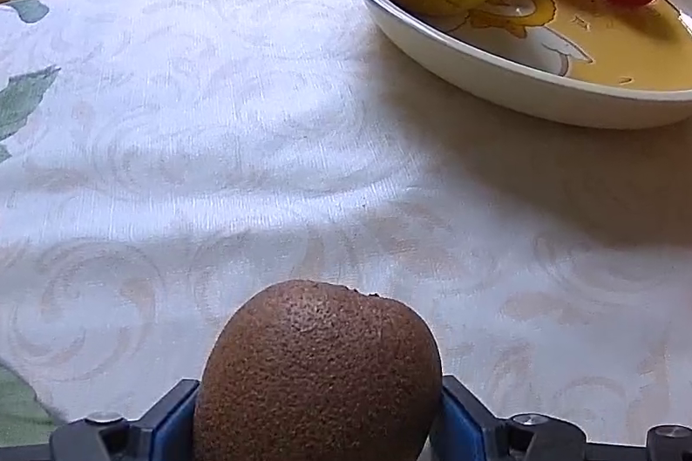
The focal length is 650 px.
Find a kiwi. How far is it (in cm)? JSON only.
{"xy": [321, 382], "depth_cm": 11.8}
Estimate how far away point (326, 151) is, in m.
0.224
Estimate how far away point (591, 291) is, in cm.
18.7
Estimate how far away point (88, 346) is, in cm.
17.5
